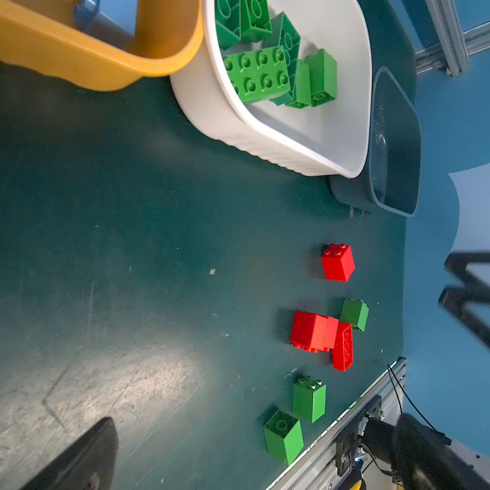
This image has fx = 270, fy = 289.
Measuring distance in pixels from the image's bottom edge, which of the small green lego near 256,68 or the green brick near 283,426 is farther?
the small green lego
To make 'the green brick near 283,426 is ___ the camera than the small green lego near 256,68' false, which would you put in the blank, farther from or closer to?
closer to
